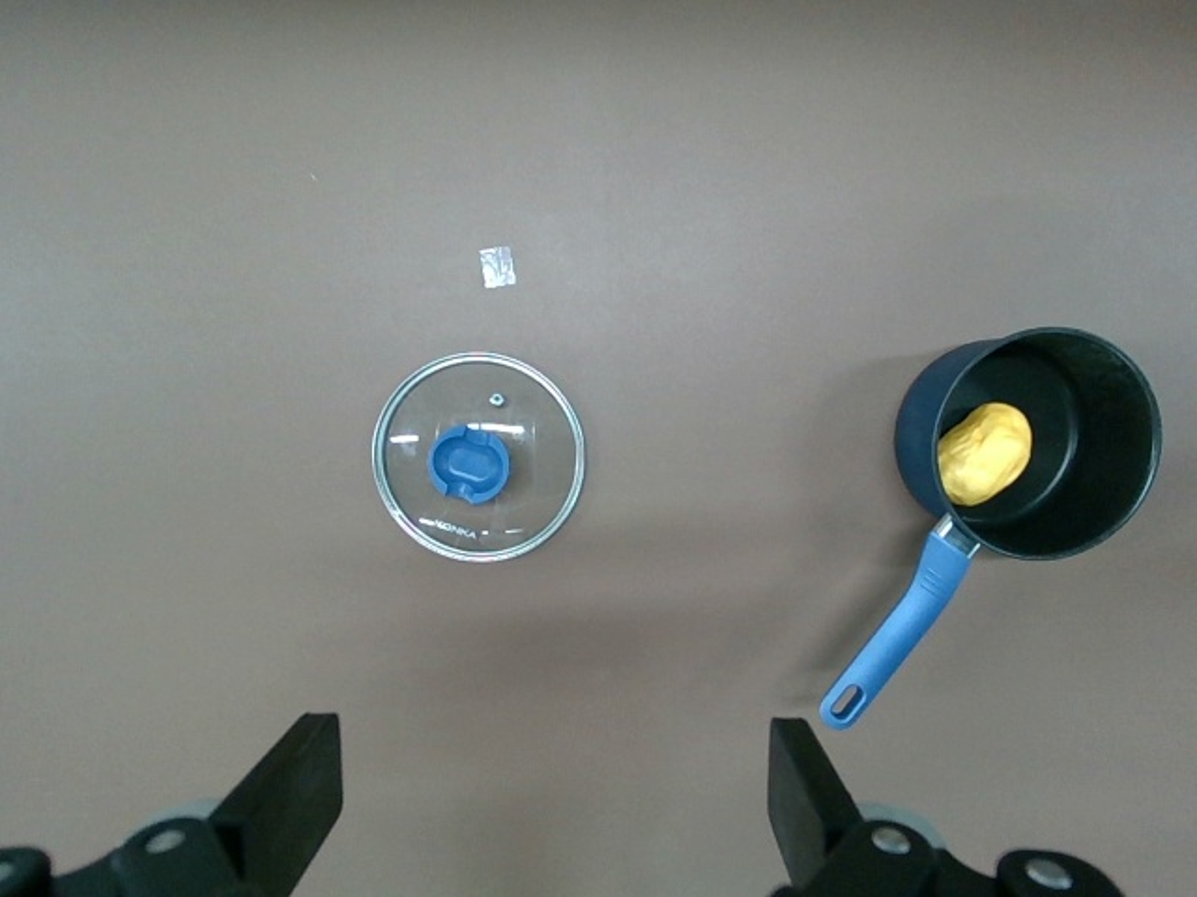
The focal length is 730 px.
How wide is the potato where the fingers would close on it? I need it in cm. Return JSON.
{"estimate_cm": 5.9}
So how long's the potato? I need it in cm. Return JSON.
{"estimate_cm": 8.7}
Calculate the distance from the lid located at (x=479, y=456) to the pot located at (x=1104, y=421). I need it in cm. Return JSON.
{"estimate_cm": 48.9}
